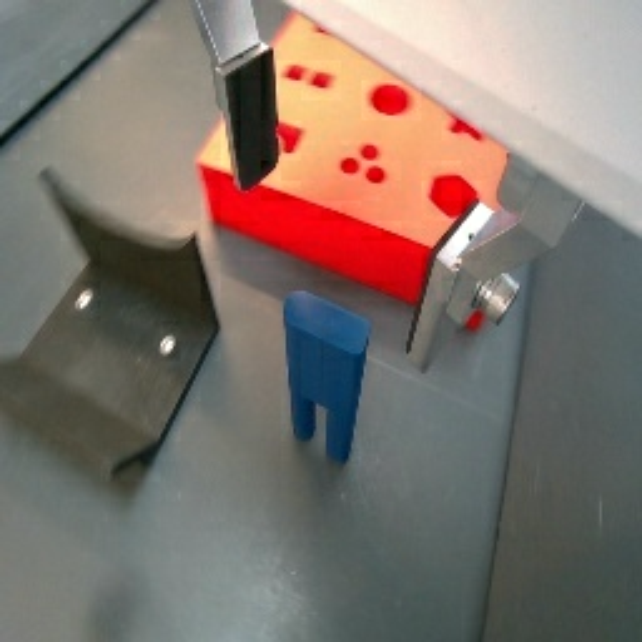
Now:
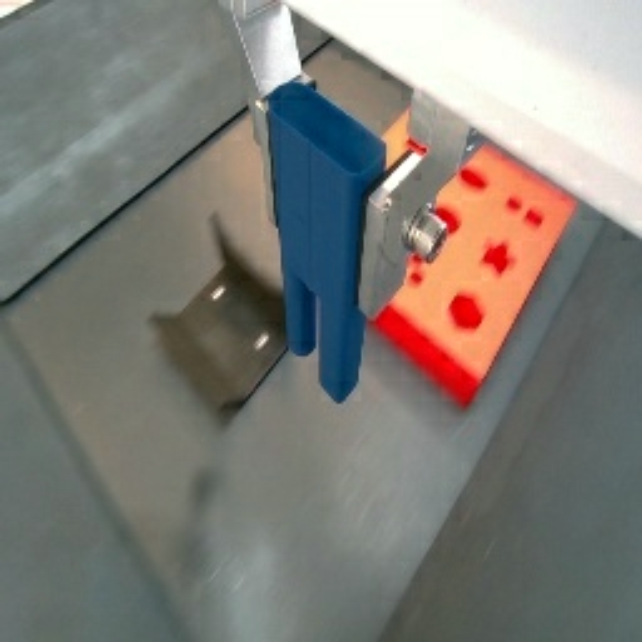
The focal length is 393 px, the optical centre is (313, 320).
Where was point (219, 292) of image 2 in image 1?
[86, 299]
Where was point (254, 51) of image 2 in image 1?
moved
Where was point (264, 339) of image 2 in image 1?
[170, 344]
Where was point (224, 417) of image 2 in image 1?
[127, 488]
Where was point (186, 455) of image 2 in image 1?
[68, 582]
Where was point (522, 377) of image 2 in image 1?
[527, 266]
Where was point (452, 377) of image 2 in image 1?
hidden
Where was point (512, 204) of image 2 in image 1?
hidden
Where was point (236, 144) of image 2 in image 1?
[82, 105]
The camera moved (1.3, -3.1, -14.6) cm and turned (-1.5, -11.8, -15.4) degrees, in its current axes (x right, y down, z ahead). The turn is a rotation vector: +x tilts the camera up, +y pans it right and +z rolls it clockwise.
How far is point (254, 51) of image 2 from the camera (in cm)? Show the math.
Match in image 1: it moved, so can't triangulate
Depth ≈ 11.4 cm
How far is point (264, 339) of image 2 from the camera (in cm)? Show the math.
Match in image 1: (170, 344)
Lens distortion: small
Without the rotation = (170, 344) rotated by (1.5, 11.8, 15.4) degrees = (256, 306)
Shift in y = 306 - 339 = -33 px
Pixels from centre = 306 - 320 = -14 px
Depth = (focal length * move down - pixels from centre * move ahead) / shift = (393 * (-3.1) - (-14) * (-14.6)) / (-33) = (-1218.3 - 204.4) / (-33) = -1422.7 / (-33) = 43.1 cm
